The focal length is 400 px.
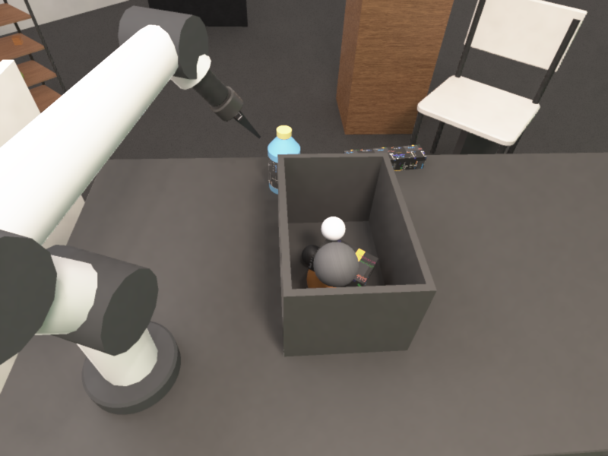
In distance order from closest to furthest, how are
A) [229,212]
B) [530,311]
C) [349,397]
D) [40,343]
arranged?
1. [349,397]
2. [40,343]
3. [530,311]
4. [229,212]

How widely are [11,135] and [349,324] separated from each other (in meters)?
0.732

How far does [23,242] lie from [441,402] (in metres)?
0.563

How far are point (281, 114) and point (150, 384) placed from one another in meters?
2.200

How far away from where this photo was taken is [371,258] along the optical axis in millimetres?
655

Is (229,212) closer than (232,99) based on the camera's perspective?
No

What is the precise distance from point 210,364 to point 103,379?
14.7 centimetres

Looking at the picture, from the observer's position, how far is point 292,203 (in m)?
0.783

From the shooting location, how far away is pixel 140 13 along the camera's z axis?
64.5 centimetres

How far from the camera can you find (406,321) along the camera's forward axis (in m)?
0.574

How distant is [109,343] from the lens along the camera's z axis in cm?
42.3

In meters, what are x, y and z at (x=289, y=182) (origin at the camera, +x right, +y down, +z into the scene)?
(-0.026, -0.086, 0.743)

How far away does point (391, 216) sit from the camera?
2.217ft

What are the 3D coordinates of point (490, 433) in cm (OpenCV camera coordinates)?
(26.3, 29.0, 56.1)

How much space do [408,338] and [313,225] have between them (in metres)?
0.308

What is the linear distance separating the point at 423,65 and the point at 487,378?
190.0 cm

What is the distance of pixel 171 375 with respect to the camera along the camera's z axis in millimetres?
571

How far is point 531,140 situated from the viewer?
7.997ft

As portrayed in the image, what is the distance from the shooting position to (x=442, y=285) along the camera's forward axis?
73.4 centimetres

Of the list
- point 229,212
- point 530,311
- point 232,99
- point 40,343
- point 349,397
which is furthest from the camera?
point 229,212

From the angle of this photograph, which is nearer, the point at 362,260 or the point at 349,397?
the point at 349,397

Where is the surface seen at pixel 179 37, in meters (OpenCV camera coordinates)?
(-0.196, -0.300, 0.627)
